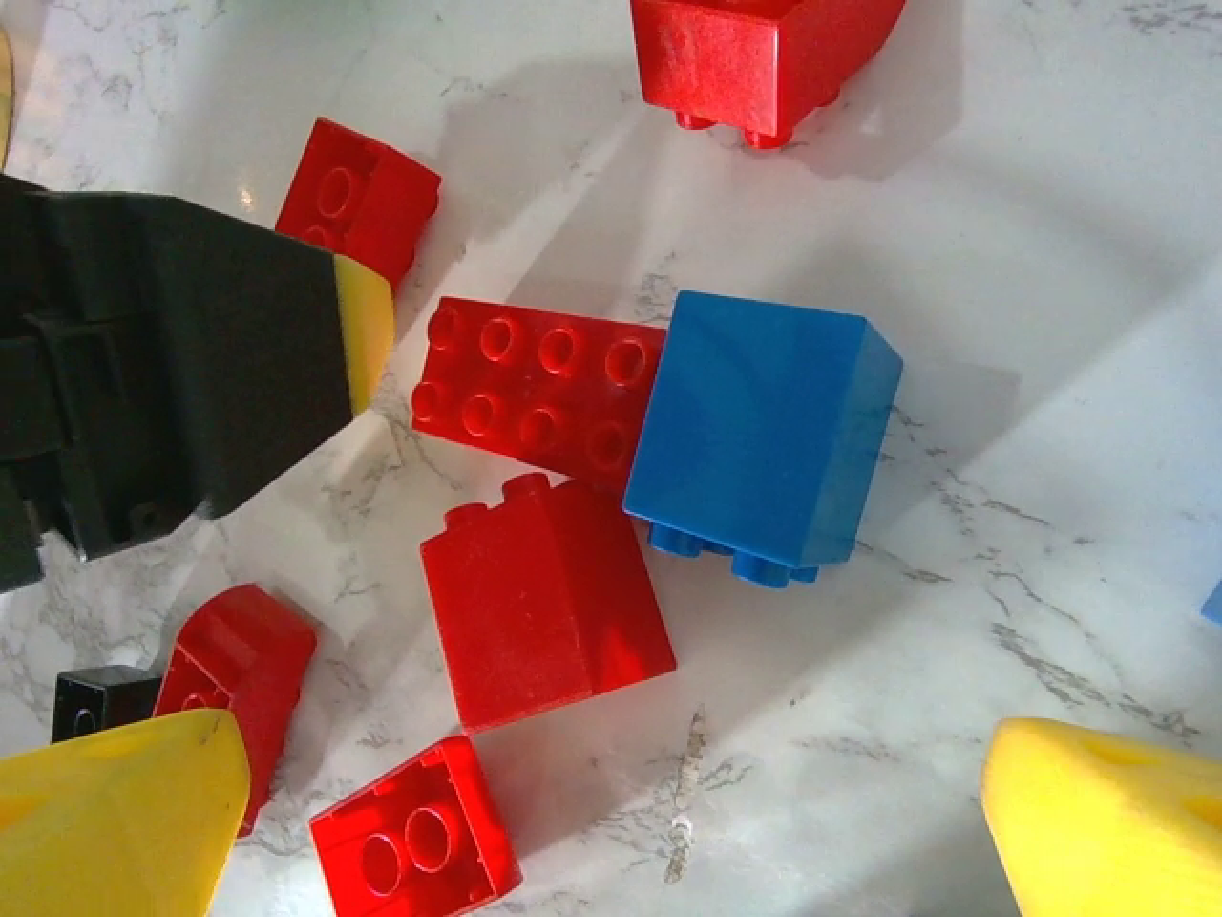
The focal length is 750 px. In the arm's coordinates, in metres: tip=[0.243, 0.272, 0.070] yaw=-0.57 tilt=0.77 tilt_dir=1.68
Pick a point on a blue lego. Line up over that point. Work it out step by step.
Blue lego: at (770, 405)
Spot straight below the gripper: (777, 693)
Gap right in the image ≈ 0.012 m
Gap up in the image ≈ 0.048 m
Image right, in the arm's axes = (cos(yaw), sin(yaw)) = (cos(-0.57), sin(-0.57)) = (0.842, -0.540)
Image up, in the arm's axes = (-sin(yaw), cos(yaw)) = (0.540, 0.842)
Move = gap right × image right + gap up × image up = 0.012 × (0.842, -0.540) + 0.048 × (0.540, 0.842) = (0.036, 0.034) m
New position = tip + move = (0.243, 0.272) + (0.036, 0.034) = (0.279, 0.306) m
Distance to move = √(0.036² + 0.034²) = 0.050 m
Already lined up (within 0.02 m)? 0.050 ≥ 0.02, so no
